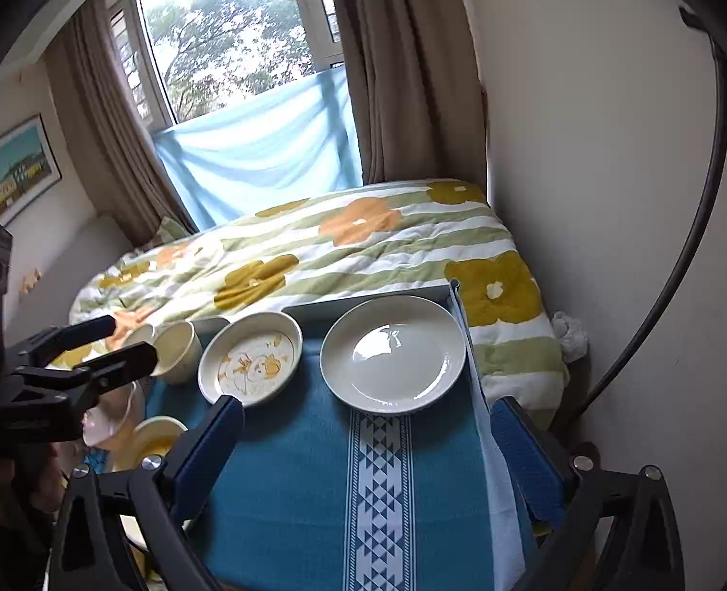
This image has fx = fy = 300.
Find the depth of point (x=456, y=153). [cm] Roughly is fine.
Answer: 118
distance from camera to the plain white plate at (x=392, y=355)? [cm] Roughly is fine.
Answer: 37
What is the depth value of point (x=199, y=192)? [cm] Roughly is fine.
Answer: 149
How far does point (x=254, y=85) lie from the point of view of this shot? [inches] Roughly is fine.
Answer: 48
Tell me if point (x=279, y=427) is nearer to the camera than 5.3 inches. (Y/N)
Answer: N
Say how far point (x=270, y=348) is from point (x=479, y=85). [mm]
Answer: 1270
